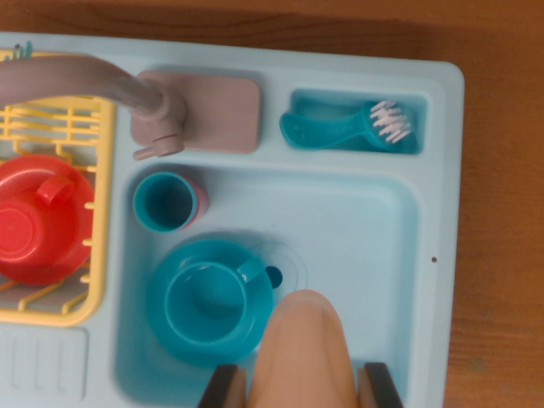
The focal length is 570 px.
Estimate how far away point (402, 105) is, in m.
0.405
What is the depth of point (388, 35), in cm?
48.1
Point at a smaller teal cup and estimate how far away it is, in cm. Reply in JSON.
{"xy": [211, 300], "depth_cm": 44.5}
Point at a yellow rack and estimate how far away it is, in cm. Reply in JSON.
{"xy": [71, 127], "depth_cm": 42.9}
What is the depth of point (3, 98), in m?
0.231
